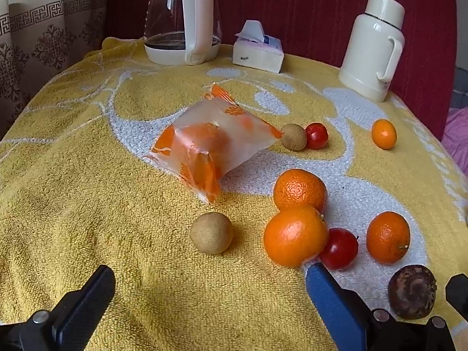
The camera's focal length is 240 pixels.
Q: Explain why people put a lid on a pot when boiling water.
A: A lid traps heat and steam, so the water boils faster.
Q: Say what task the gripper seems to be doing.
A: Picking up fruit, it seems
Q: Can you estimate how wide the tan round fruit at pixel 211,233 actually is? Tell me briefly.
A: I'd say 1.0 inches.
Q: Is it the tan round fruit at pixel 211,233 or the tissue pack at pixel 258,52 that's farther from the camera? Tell me briefly.
A: It's the tissue pack.
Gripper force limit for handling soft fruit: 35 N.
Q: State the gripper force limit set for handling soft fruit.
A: The gripper force limit is 35 N.
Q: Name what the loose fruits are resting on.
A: A yellow and white towel
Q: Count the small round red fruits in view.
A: Two
